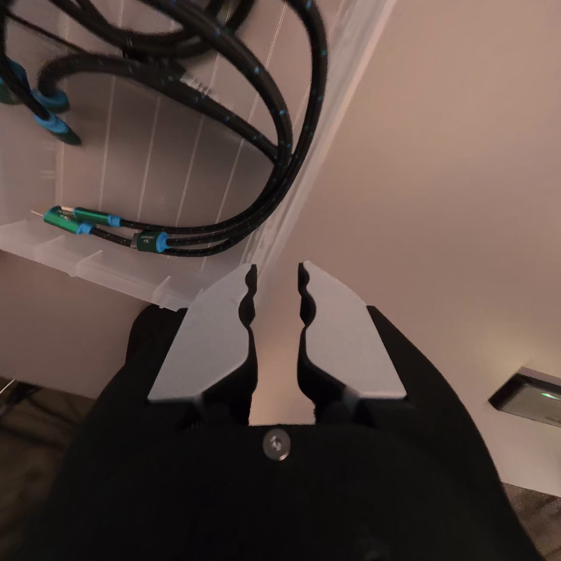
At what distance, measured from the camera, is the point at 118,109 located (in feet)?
0.615

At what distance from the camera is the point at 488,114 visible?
0.184 metres

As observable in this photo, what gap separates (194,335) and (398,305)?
0.776 feet

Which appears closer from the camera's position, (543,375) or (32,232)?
(32,232)

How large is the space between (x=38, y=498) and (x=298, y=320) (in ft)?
1.351

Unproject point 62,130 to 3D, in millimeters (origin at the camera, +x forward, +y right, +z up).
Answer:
(168, -155, 107)

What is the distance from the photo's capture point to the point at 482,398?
0.314 m

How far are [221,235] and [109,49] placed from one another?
0.513 ft

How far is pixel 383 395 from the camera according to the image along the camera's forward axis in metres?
0.063

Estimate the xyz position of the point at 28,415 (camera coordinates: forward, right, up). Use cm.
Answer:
(35.3, -37.8, -20.2)

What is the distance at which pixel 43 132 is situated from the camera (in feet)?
0.638

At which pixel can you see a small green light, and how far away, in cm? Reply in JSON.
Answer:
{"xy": [549, 396], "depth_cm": 32.1}

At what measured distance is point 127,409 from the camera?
6.0 centimetres

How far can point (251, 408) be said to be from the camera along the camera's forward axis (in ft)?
1.073

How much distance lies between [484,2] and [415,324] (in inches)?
10.22

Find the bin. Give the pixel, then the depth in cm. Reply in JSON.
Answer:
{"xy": [121, 264], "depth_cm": 21.8}

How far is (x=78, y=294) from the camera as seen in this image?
0.259 m

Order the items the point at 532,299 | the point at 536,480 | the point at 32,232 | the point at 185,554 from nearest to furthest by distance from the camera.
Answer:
1. the point at 185,554
2. the point at 32,232
3. the point at 532,299
4. the point at 536,480

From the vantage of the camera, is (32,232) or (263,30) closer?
(263,30)

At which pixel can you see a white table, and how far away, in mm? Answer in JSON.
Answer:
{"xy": [425, 152], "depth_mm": 195}
